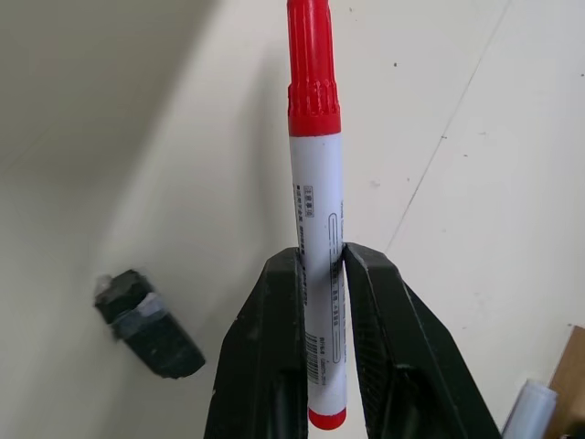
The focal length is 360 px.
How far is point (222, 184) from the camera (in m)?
0.114
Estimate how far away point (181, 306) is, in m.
0.116
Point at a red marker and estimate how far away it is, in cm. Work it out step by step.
Position in the image: (316, 174)
Opposite edges: (295, 215), (343, 214)
Span in the image = √((343 - 295)² + (215 - 214)²) = 48 px
True span ≈ 1.2 cm
Depth = focal length · true span / span in the image = 360 · 1.2 / 48 = 9.0 cm
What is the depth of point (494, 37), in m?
0.172
